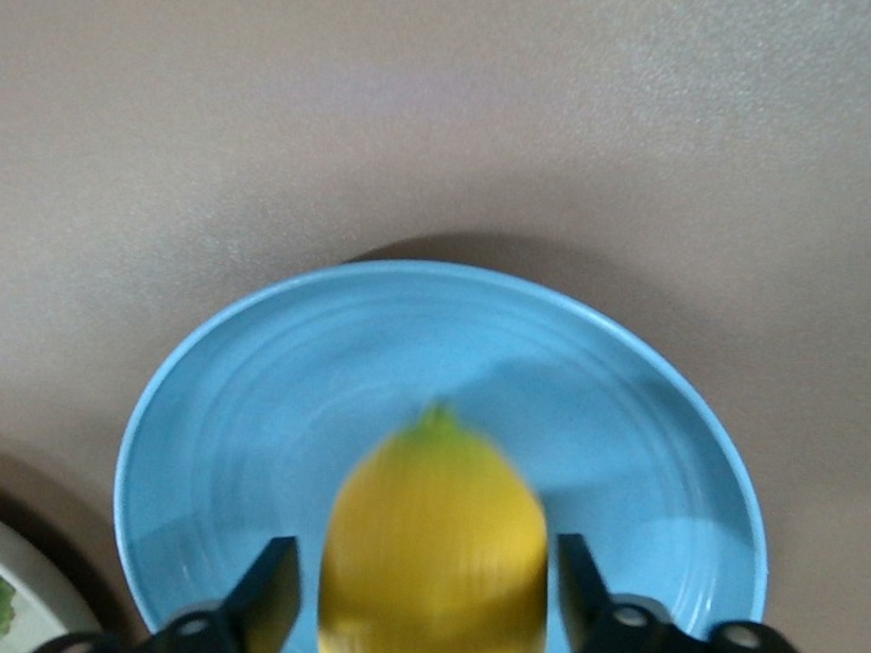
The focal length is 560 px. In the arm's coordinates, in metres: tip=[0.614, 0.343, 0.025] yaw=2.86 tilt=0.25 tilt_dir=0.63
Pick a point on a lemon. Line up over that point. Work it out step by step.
Lemon: at (434, 564)
Where the gripper would land: (428, 552)
Error right in the image: about 0.008 m
Error up in the image: about 0.019 m (measured in the arm's xy plane; from this camera angle, the point appears below the landing spot)
Image right, in the arm's axes = (cos(yaw), sin(yaw)) = (cos(2.86), sin(2.86)) = (-0.961, 0.278)
Image up, in the arm's axes = (-sin(yaw), cos(yaw)) = (-0.278, -0.961)
Move = error right * image right + error up * image up = 0.008 * (-0.961, 0.278) + 0.019 * (-0.278, -0.961) = (-0.013, -0.016) m
New position = tip + move = (0.614, 0.343) + (-0.013, -0.016) = (0.601, 0.327) m
Length of the move = sqrt((-0.013)^2 + (-0.016)^2) = 0.021 m
Already lined up (within 0.02 m)? 0.021 >= 0.02, so no
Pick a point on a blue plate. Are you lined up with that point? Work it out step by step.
Blue plate: at (289, 405)
Where the gripper would land: (428, 552)
Error right in the image: about -0.052 m
Error up in the image: about 0.032 m
Image right, in the arm's axes = (cos(yaw), sin(yaw)) = (cos(2.86), sin(2.86)) = (-0.961, 0.278)
Image up, in the arm's axes = (-sin(yaw), cos(yaw)) = (-0.278, -0.961)
Move = error right * image right + error up * image up = -0.052 * (-0.961, 0.278) + 0.032 * (-0.278, -0.961) = (0.041, -0.045) m
New position = tip + move = (0.614, 0.343) + (0.041, -0.045) = (0.655, 0.298) m
Length of the move = sqrt(0.041^2 + (-0.045)^2) = 0.061 m
Lined up (within 0.02 m)? 0.061 >= 0.02, so no
